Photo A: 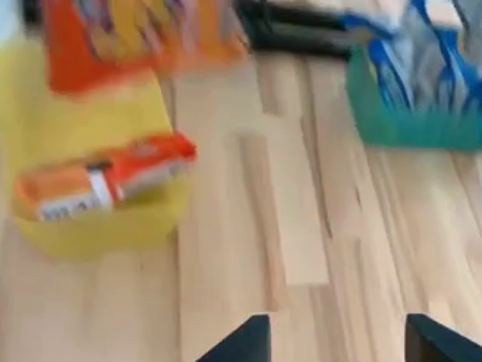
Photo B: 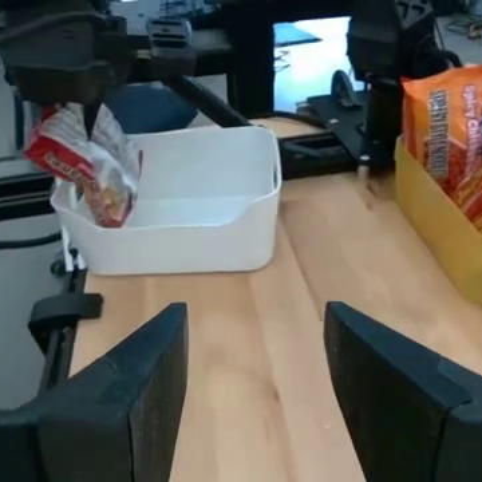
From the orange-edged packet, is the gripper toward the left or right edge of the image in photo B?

left

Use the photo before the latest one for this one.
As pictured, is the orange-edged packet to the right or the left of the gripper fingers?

left

